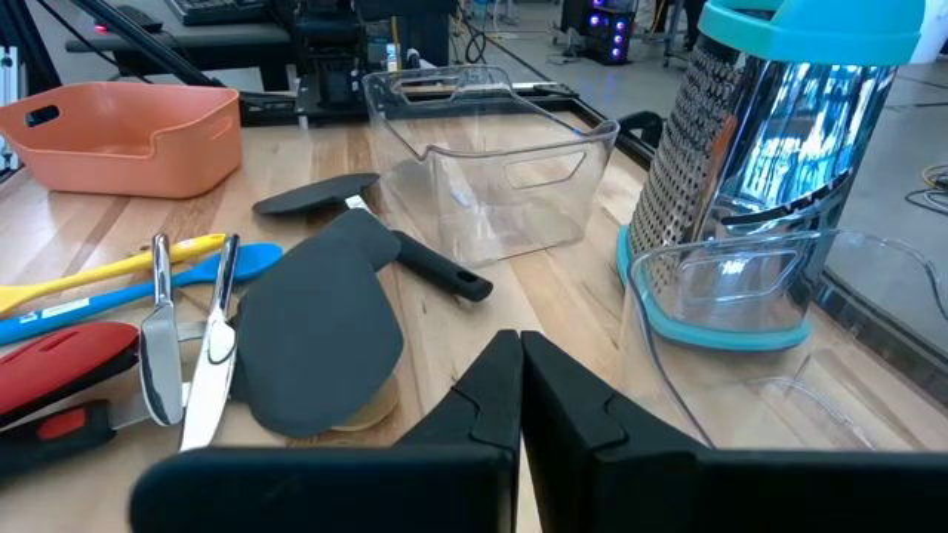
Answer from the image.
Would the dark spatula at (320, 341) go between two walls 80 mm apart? No
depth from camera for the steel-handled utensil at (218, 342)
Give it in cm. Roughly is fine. About 30 cm
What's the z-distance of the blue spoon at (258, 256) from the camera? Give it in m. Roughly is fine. About 0.39 m
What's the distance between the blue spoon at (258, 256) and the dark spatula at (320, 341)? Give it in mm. About 150 mm
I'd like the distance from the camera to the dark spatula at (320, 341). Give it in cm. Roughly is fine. About 28 cm
